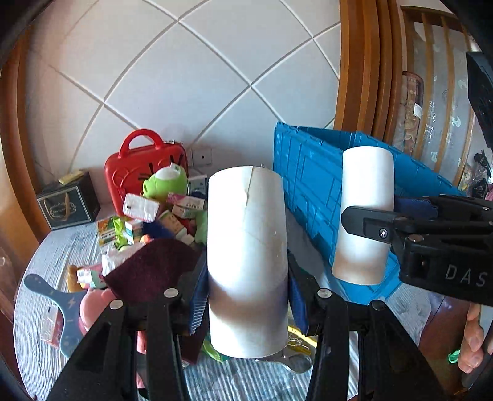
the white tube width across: 4.6 centimetres
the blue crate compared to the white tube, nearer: The white tube
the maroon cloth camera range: 27.5 centimetres
